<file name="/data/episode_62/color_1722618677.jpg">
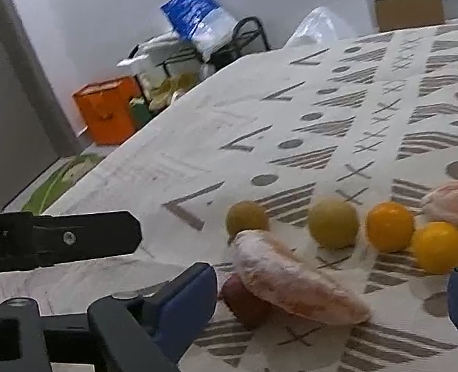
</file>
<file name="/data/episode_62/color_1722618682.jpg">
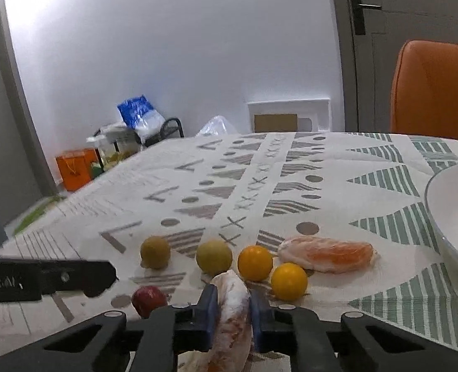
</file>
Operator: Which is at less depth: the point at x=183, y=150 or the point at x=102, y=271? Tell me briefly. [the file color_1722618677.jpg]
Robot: Going with the point at x=102, y=271.
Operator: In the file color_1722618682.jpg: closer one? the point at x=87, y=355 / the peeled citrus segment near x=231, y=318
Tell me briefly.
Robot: The point at x=87, y=355 is closest.
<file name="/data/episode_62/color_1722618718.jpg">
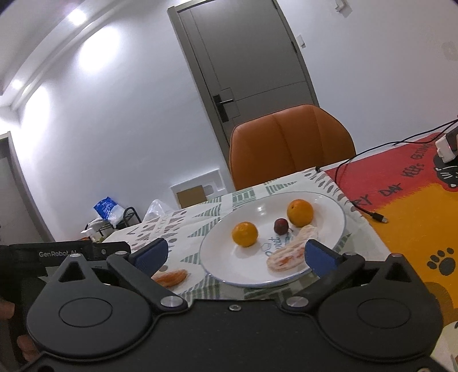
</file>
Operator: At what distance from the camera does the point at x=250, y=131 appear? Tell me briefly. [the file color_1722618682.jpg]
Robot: Somewhere near 177.1 cm.
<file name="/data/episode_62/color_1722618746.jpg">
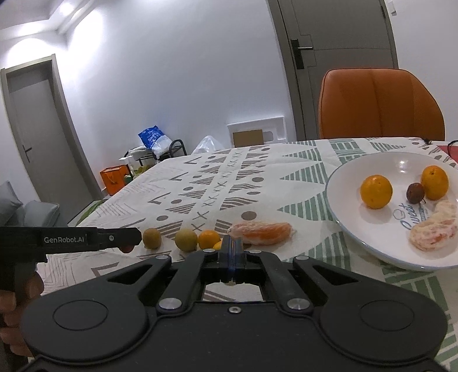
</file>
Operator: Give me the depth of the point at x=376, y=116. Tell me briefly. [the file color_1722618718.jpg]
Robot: 87.1 cm from the camera.
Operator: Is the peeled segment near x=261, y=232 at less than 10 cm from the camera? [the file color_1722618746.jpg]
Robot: No
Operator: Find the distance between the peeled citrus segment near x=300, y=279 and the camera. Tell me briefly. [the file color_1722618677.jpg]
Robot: Roughly 19.5 cm.
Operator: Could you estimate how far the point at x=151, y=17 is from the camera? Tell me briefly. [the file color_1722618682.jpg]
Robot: The camera is 168.7 cm from the point at x=151, y=17.
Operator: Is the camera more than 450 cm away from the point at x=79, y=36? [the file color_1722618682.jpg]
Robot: No
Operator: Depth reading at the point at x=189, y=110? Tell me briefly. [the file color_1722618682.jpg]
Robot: 190.4 cm or so.
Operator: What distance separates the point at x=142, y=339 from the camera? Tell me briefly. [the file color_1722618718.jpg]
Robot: The point at x=142, y=339 sits about 3.9 cm away.
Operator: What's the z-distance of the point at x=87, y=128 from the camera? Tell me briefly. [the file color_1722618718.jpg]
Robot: The depth is 166.2 cm.
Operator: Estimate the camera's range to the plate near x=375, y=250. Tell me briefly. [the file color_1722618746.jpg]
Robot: The camera is 13.0 cm from the plate near x=375, y=250.
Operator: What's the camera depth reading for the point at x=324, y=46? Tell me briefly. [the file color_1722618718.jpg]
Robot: Its depth is about 103.9 cm.
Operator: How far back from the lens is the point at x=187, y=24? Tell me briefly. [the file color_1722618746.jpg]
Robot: I'd estimate 139.0 cm.
